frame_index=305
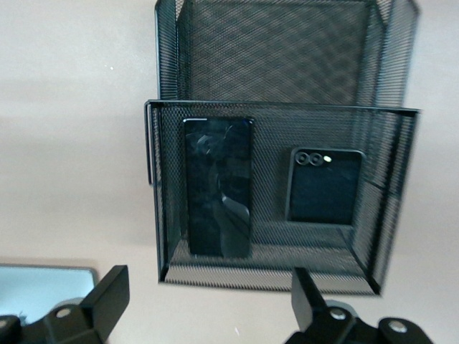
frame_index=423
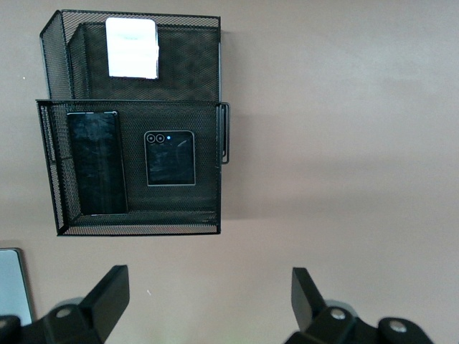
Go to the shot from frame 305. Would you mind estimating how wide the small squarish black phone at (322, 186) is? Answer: 7.0 cm
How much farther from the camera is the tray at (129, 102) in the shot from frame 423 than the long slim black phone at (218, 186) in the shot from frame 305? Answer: 10.0 cm
